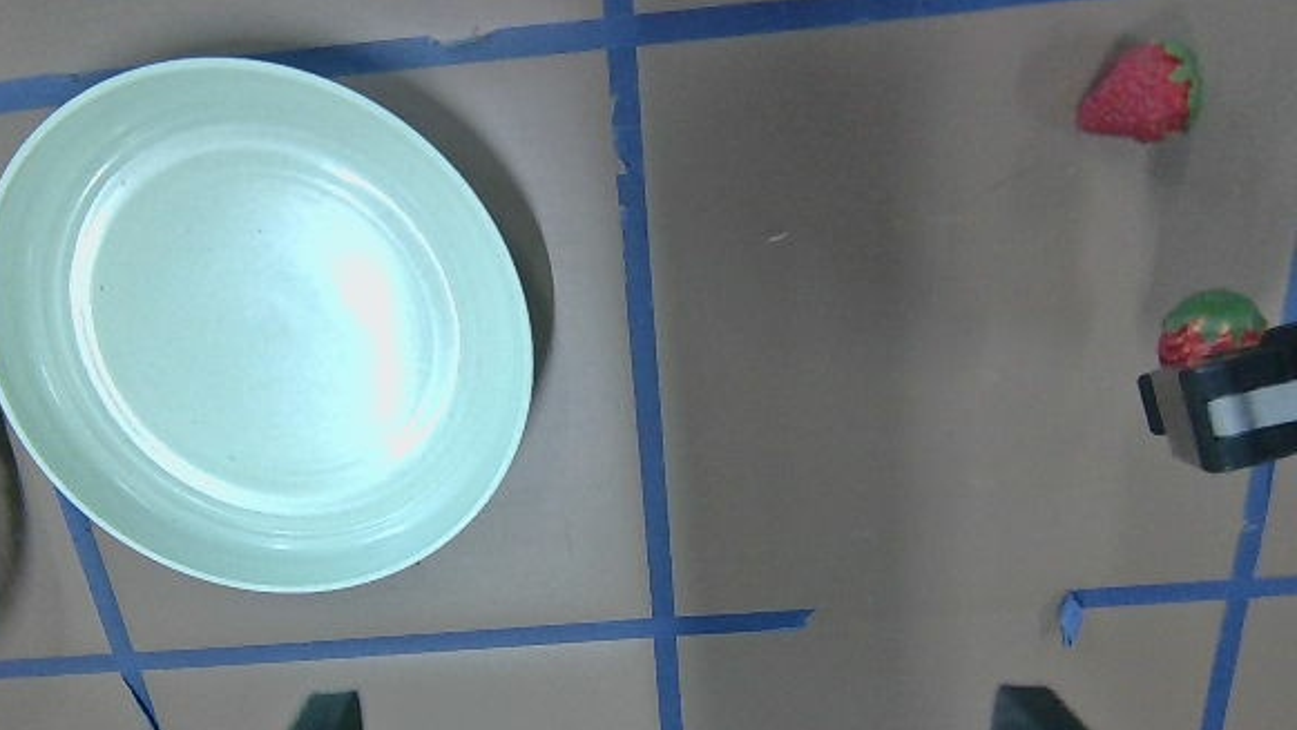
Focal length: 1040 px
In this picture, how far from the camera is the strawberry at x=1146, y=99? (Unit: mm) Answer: It's roughly 323 millimetres from the lens.
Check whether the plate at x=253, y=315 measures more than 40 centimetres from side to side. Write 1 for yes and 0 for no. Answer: 0
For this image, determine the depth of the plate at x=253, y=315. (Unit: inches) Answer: Roughly 15.0 inches from the viewpoint.
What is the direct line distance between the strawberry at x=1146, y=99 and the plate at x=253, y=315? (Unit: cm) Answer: Roughly 30.8 centimetres in a straight line.
